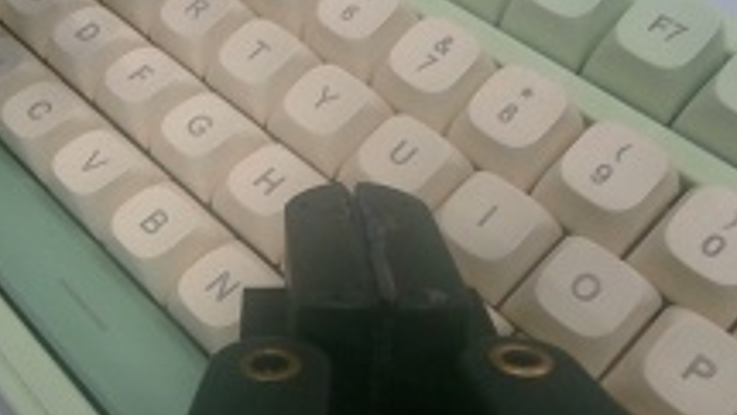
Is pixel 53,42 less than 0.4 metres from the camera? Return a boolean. true
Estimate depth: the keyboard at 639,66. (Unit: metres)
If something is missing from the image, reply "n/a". 0.134 metres
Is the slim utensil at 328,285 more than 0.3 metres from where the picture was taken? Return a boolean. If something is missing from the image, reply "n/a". n/a
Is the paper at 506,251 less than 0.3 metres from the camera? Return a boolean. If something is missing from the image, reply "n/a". n/a
